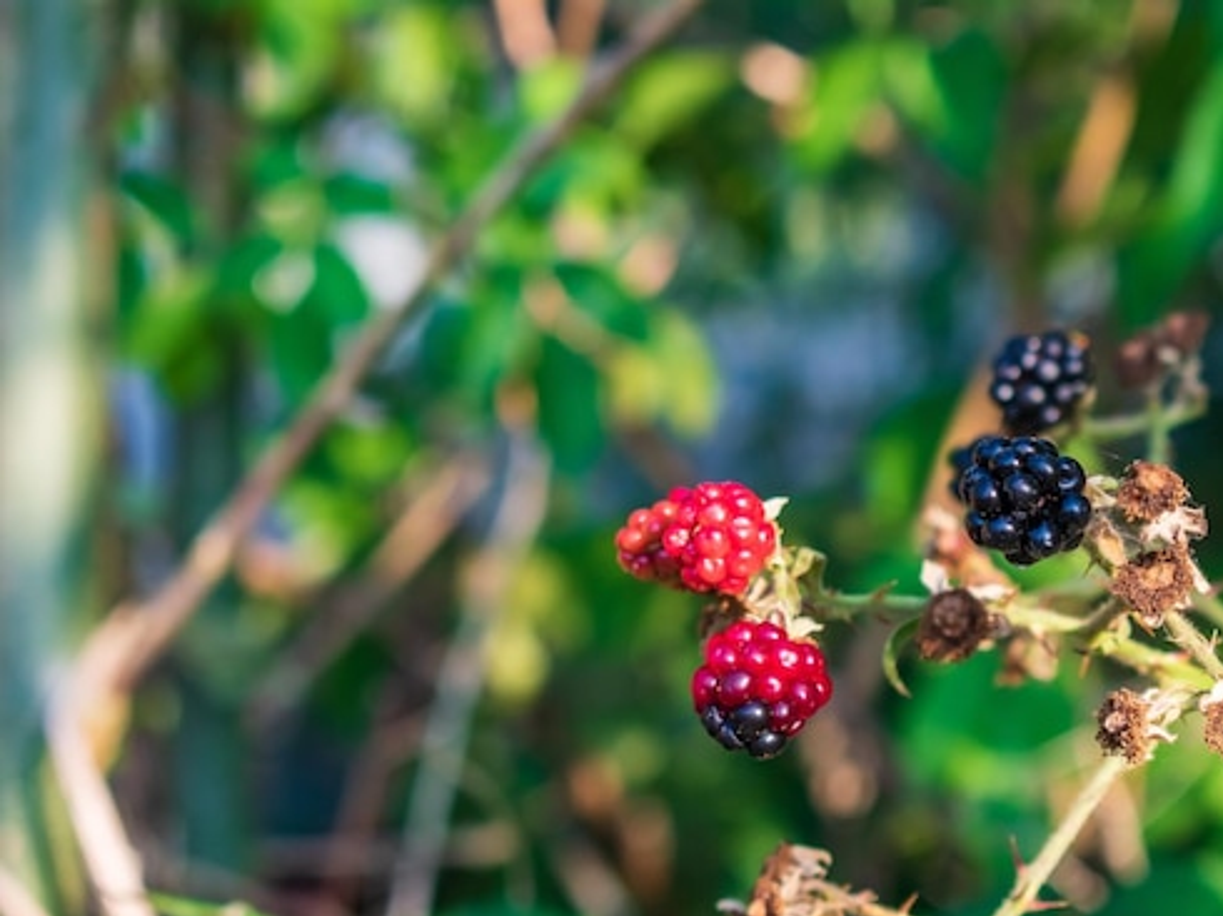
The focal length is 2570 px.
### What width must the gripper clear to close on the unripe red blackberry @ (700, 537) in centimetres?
around 1.3 cm

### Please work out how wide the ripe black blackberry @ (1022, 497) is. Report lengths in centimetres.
around 1.4 cm

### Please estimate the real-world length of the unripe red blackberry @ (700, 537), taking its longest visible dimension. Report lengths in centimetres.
around 1.9 cm

